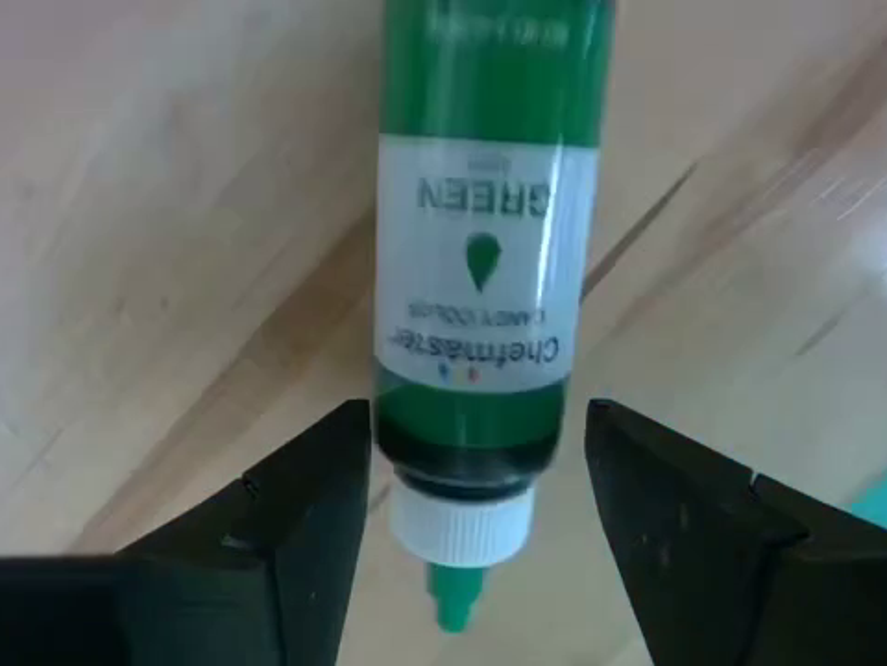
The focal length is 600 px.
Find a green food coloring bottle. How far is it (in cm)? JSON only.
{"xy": [475, 241], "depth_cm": 8.5}
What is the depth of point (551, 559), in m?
0.148
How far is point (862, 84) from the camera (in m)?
0.123
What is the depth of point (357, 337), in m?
0.120
